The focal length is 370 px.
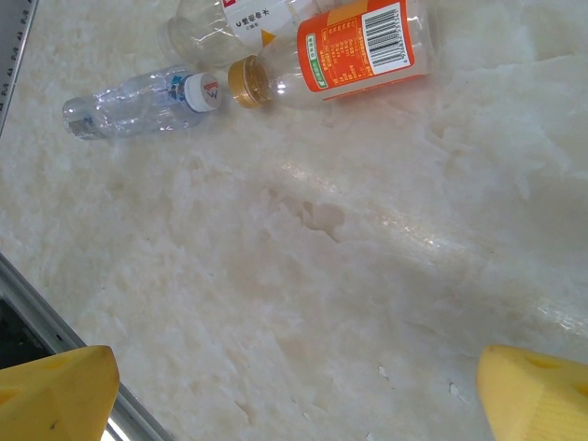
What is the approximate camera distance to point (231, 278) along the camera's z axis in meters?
0.346

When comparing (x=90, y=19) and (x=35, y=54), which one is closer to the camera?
(x=90, y=19)

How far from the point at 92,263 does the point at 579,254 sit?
0.470 m

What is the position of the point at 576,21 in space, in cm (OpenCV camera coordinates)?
(17.8, -12.6, 23.1)

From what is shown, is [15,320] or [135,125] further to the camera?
[15,320]

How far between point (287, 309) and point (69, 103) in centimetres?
31.0

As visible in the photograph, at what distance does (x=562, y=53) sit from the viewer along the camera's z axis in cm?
23.4

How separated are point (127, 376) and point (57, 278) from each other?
0.167 meters

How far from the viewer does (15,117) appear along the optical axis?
1.717 feet

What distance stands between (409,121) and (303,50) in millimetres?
93

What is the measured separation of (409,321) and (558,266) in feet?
0.339

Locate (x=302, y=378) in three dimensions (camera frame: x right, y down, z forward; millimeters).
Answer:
(8, 135, 309)

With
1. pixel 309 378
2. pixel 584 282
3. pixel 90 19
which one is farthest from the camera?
pixel 90 19

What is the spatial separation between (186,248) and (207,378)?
12.9 cm

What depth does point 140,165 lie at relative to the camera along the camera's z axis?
405 mm

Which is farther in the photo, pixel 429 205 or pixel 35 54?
pixel 35 54

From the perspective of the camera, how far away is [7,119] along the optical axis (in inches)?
21.03

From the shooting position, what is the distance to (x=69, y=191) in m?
0.462

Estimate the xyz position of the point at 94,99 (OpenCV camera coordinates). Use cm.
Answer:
(-20.3, -12.4, 37.4)

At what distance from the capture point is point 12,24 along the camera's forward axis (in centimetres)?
57.2

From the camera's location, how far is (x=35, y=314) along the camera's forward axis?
495mm

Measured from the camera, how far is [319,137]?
0.309 m

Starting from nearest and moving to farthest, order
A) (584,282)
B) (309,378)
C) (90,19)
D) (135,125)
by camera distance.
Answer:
(584,282) < (309,378) < (135,125) < (90,19)
